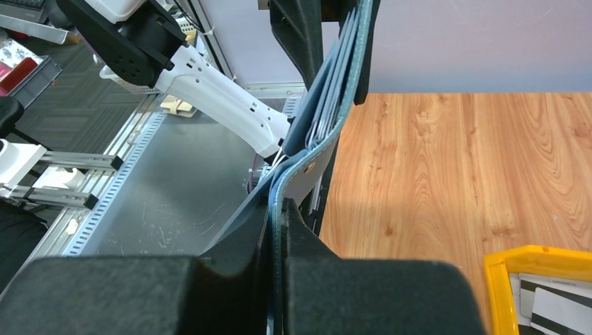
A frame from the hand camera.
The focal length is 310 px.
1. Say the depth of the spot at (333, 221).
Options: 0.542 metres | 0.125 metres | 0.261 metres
0.542 metres
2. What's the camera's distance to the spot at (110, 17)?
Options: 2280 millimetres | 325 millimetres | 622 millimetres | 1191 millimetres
325 millimetres
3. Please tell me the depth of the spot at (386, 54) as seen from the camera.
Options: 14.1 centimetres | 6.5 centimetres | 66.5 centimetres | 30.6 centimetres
66.5 centimetres
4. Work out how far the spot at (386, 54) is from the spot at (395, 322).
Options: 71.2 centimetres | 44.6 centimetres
71.2 centimetres
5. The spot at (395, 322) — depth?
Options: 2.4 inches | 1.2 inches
1.2 inches
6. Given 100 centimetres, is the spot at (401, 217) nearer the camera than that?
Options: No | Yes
Yes
